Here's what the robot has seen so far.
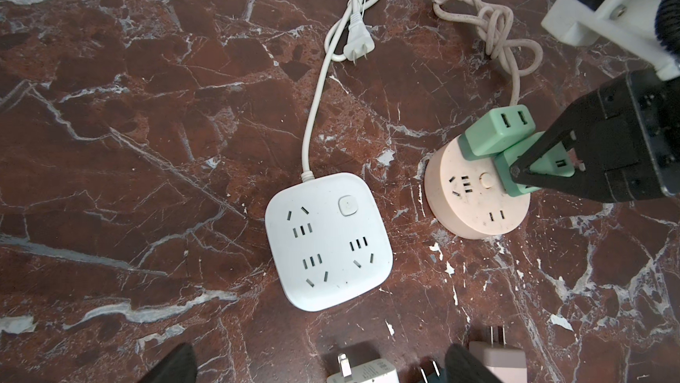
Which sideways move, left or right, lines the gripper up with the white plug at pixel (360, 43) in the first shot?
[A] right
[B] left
A
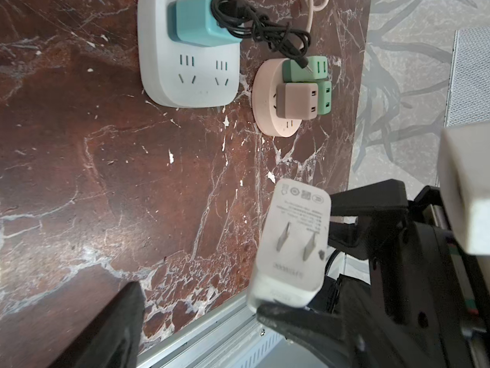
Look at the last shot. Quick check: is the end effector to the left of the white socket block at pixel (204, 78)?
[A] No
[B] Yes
A
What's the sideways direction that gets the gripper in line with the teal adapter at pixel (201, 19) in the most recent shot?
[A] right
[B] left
B
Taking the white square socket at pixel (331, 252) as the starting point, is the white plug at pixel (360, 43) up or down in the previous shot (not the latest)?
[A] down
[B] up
B
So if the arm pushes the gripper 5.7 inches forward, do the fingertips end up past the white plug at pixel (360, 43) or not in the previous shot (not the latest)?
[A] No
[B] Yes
A
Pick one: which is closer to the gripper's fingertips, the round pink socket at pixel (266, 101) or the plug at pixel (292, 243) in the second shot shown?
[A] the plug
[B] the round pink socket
A
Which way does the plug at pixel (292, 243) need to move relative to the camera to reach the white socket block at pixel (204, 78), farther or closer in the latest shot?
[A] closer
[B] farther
B
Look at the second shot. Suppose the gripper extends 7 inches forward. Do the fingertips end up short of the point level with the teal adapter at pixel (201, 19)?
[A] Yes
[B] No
B
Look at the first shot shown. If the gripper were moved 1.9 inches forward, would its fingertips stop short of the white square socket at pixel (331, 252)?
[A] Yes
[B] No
A
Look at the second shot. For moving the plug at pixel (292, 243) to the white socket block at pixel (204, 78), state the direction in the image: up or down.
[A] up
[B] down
A
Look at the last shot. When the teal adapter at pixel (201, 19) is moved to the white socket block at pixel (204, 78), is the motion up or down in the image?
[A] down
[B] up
A
